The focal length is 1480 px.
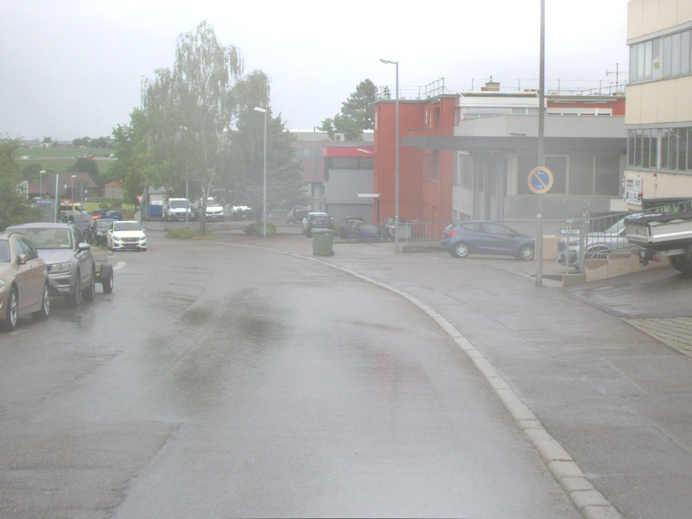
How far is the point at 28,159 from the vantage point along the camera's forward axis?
3920 centimetres

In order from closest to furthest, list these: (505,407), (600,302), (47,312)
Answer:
(505,407) → (47,312) → (600,302)

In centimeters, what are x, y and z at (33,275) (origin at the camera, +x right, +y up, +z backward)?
(-457, -24, -2162)

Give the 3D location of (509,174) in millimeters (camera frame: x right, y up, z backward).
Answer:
(8172, 4240, -74182)

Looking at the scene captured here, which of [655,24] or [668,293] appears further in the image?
[655,24]

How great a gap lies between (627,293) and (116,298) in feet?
33.9

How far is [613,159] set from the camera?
2772 inches

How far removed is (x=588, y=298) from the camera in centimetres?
2880

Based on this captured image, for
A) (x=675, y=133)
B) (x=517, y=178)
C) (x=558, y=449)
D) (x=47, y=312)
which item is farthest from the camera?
(x=517, y=178)

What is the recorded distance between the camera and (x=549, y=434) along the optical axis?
35.9 ft

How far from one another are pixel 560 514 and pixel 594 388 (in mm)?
5509

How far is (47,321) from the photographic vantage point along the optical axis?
23.4 meters

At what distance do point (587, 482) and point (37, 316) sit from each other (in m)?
17.0

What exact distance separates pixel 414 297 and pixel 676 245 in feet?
17.9

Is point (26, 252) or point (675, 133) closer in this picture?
point (26, 252)

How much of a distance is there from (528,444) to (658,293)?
18.0 m

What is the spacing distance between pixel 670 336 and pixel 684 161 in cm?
3370

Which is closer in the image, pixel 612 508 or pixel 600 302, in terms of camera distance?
pixel 612 508

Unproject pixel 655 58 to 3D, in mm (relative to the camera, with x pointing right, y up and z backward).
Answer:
(11872, 7685, -56894)

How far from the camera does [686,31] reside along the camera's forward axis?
168 feet

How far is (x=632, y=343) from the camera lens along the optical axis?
1801cm

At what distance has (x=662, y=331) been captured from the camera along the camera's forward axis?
66.5 feet

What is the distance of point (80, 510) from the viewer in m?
7.99
